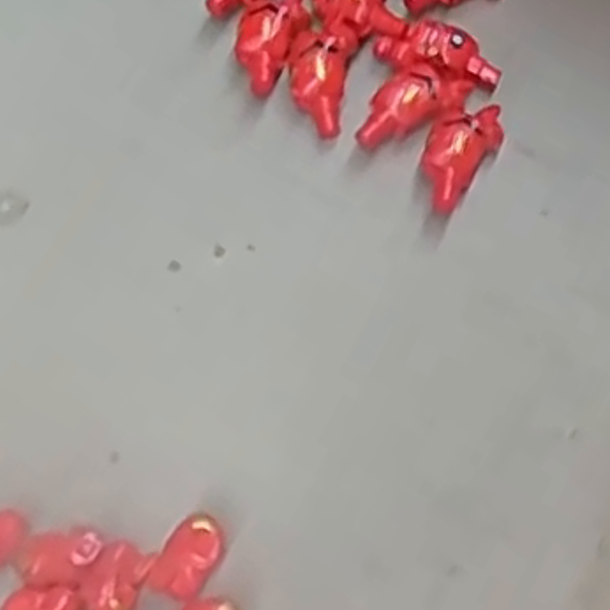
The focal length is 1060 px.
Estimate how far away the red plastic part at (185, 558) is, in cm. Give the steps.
Edges: (214, 519), (163, 596)
True span ≈ 2.3 cm
Span in pixels = √((214 - 163)² + (596 - 519)²) = 92 px
Distance from the camera = focal length · true span / span in pixels = 1060 · 2.3 / 92 = 26.5 cm
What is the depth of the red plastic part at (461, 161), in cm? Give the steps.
Edges: (499, 108), (430, 203)
True span ≈ 3.5 cm
Span in pixels = √((499 - 430)² + (203 - 108)²) = 117 px
Distance from the camera = focal length · true span / span in pixels = 1060 · 3.5 / 117 = 31.7 cm
